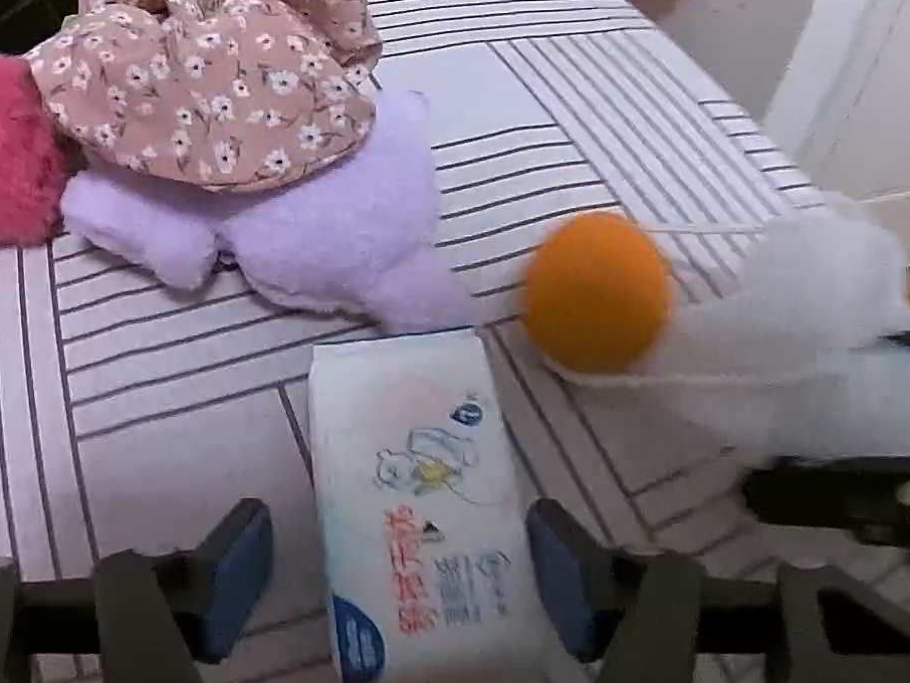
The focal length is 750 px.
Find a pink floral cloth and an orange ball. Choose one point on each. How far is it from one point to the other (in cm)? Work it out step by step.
Pink floral cloth: at (202, 102), depth ≈ 17.0 cm
Orange ball: at (599, 293), depth ≈ 17.4 cm
Offset in the image plane ≈ 10.5 cm
Depth offset = 17.4 − 17.0 = 0.4 cm
Straight-line distance = √(offset in the image plane² + depth offset²) = √(10.5² + 0.4²) = 10.5 cm
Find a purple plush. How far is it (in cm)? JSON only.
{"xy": [322, 243], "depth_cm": 18.5}
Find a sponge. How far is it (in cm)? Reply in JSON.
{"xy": [805, 323], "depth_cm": 14.6}
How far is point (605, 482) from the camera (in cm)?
18.0
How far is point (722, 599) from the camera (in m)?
0.089
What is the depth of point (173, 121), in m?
0.165
